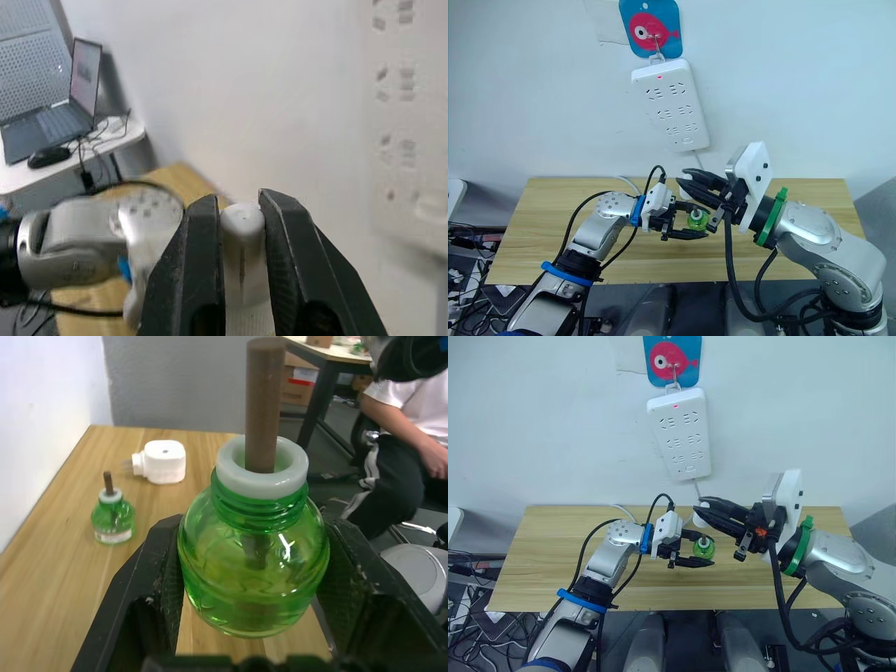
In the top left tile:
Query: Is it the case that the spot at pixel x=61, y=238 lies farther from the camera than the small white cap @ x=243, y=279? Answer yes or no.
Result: yes
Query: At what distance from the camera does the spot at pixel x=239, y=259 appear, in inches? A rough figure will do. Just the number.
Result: 4
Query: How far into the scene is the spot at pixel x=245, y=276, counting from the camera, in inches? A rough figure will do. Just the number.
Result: 4
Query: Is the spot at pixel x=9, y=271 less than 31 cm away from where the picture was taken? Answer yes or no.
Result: yes
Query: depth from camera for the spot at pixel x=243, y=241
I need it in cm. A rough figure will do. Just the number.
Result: 9
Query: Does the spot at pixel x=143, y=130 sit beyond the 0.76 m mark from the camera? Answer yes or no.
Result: yes
